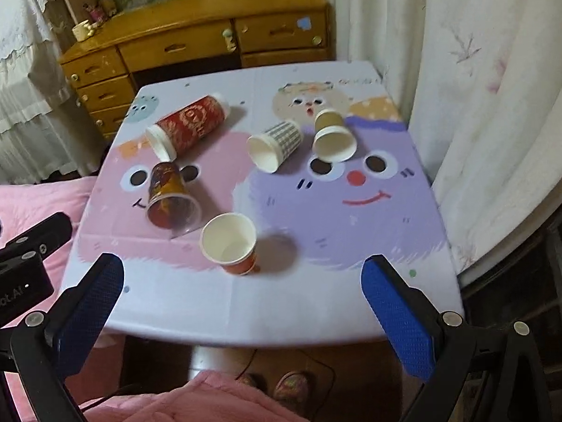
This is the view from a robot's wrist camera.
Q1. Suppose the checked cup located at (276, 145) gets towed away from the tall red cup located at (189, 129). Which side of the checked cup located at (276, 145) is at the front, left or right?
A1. right

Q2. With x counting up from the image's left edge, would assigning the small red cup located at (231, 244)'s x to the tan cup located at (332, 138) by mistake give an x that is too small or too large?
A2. too small

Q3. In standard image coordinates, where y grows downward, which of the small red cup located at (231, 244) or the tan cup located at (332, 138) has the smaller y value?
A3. the tan cup

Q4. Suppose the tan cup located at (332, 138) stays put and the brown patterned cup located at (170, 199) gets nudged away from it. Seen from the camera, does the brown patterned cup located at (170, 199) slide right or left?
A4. left

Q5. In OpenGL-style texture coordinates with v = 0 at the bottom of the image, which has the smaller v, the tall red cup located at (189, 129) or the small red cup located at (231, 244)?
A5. the small red cup

